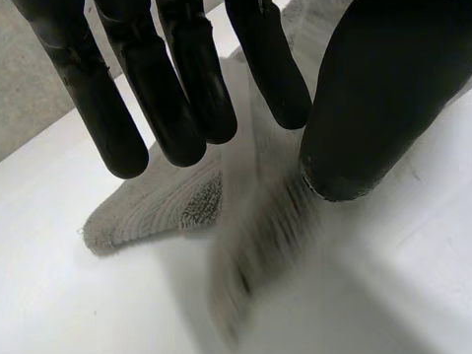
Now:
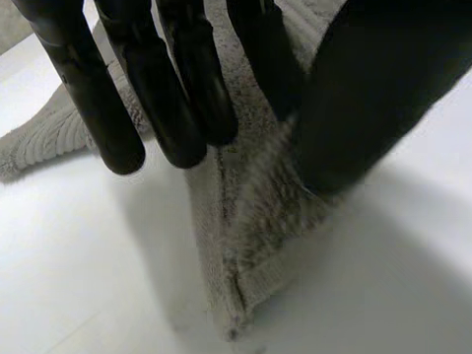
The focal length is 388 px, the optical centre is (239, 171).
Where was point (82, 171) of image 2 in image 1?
[172, 248]
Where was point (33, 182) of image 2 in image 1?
[126, 256]
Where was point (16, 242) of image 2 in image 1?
[118, 314]
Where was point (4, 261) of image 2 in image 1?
[110, 333]
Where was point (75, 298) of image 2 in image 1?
out of view
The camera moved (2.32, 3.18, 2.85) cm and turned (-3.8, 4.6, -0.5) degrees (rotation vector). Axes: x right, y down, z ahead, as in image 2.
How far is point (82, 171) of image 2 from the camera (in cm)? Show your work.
Match in image 1: (172, 248)
Lens distortion: small
Corrected for the turn = (172, 248) rotated by (3.8, -4.6, 0.5) degrees = (140, 222)
Parallax in x = 140 - 82 = 58 px
Pixels from centre = 140 - 239 = -99 px
Depth = (focal length * move right - pixels from centre * move ahead) / parallax = (388 * 2.32 - (-99) * 2.85) / 58 = (900.16 - (-282.15)) / 58 = 1182.31 / 58 = 20.4 cm
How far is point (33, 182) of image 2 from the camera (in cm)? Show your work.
Match in image 1: (126, 256)
Lens distortion: small
Corrected for the turn = (126, 256) rotated by (3.8, -4.6, 0.5) degrees = (92, 230)
Parallax in x = 92 - 33 = 59 px
Pixels from centre = 92 - 239 = -147 px
Depth = (focal length * move right - pixels from centre * move ahead) / parallax = (388 * 2.32 - (-147) * 2.85) / 59 = (900.16 - (-418.95)) / 59 = 1319.11 / 59 = 22.4 cm
